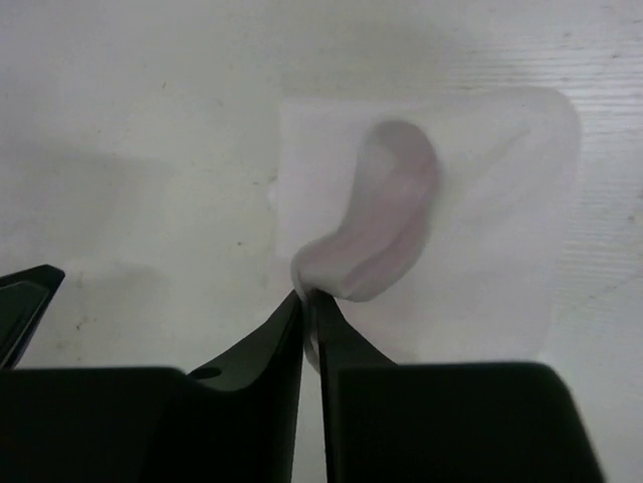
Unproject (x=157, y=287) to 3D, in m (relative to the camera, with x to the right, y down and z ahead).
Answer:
(-0.145, 0.037, 0.345)

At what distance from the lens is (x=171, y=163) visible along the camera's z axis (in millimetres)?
318

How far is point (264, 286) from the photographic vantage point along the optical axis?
1.007ft

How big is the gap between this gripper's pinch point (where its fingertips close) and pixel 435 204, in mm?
138

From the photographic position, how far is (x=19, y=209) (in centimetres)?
39.0

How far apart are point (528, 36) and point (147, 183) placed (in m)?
0.293

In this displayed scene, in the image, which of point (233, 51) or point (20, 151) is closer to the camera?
point (233, 51)

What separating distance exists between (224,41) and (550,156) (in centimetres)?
23.2

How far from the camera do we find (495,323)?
254mm

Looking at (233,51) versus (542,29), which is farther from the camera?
(233,51)

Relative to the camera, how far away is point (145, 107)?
1.042ft

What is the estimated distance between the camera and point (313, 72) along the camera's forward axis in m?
0.267

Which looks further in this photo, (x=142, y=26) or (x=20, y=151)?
(x=20, y=151)

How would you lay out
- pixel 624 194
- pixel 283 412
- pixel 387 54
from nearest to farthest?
1. pixel 283 412
2. pixel 624 194
3. pixel 387 54

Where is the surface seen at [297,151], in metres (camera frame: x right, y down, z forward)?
(-0.018, -0.066, 0.279)

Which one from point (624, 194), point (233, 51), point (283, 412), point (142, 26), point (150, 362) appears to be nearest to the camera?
point (283, 412)

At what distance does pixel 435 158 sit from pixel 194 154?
0.183m

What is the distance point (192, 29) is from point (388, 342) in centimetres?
27.1

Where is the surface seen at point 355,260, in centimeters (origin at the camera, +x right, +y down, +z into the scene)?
(2.2, 1.0, 27.7)

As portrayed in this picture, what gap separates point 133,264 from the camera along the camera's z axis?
35.0 centimetres

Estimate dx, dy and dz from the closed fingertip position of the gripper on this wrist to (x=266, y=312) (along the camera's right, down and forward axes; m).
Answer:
(-0.039, 0.033, 0.161)

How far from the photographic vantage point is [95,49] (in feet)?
1.069

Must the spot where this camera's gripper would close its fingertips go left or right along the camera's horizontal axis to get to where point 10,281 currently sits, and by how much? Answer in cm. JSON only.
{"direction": "left", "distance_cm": 16.2}

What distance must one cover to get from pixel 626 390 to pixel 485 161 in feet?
0.530

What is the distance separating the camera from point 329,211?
0.279 metres

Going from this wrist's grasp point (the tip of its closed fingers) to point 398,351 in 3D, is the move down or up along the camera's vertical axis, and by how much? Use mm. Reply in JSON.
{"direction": "down", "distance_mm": 56}

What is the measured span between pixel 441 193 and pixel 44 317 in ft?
1.341
